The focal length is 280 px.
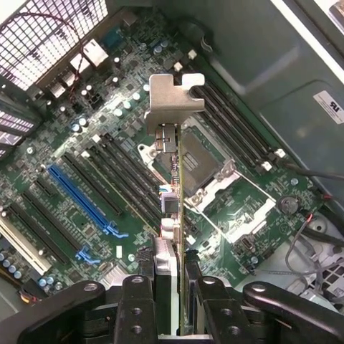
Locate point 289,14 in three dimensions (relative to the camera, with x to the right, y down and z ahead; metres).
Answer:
(0.071, -0.096, 0.176)

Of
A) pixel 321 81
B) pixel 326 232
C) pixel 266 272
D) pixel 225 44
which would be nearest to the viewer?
pixel 321 81

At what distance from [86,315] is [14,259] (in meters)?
0.253

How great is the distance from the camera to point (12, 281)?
29.5 centimetres

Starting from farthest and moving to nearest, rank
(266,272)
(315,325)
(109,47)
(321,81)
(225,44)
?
(266,272) > (109,47) > (225,44) > (321,81) > (315,325)

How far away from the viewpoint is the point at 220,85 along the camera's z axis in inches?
12.71

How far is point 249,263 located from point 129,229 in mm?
143

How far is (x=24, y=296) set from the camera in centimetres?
27.3

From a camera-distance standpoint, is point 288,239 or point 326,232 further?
point 326,232

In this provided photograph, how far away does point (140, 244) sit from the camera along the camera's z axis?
316 mm

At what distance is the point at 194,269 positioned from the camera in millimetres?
136

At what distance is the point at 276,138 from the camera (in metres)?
0.327

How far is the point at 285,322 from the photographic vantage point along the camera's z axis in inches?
3.90

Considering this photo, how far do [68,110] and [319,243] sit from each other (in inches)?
13.29

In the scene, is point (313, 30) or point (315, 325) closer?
point (315, 325)

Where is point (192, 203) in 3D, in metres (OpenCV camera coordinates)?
(0.022, 0.036, 0.317)

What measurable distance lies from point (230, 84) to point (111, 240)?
220 millimetres

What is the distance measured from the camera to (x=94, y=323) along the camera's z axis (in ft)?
0.324

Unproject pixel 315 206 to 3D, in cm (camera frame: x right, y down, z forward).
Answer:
(16.6, 4.0, 33.8)

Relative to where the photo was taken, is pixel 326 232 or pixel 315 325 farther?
pixel 326 232

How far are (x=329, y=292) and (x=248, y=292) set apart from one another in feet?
0.871

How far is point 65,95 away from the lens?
0.983 feet

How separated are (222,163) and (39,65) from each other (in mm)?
211
